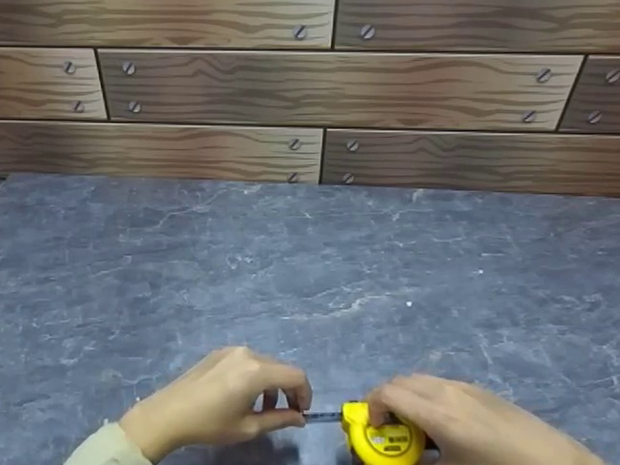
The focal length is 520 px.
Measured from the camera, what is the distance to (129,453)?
1.335ft

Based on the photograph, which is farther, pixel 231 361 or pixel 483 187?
pixel 483 187

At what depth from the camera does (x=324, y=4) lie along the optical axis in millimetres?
703

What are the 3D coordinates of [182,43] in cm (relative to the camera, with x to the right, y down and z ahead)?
(-18.6, -27.8, 72.8)

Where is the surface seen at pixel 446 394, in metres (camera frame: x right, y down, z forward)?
(0.110, 0.132, 0.450)

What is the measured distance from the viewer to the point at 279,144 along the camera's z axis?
2.774 ft

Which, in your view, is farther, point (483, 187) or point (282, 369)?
point (483, 187)

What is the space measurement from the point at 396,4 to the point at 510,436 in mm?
546

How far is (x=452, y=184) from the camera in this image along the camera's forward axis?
907 mm

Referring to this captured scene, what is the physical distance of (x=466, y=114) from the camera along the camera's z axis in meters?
0.82

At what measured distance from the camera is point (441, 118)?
82.9 cm

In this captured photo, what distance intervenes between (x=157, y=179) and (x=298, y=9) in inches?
14.60

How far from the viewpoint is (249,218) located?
810mm

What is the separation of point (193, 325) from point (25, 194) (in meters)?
0.42

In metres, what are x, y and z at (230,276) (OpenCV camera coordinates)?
(-0.110, 0.062, 0.713)

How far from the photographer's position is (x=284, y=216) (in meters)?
0.82

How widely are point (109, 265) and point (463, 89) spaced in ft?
1.91

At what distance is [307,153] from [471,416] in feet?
1.71

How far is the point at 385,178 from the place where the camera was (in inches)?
35.36

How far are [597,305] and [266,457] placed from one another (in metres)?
0.47
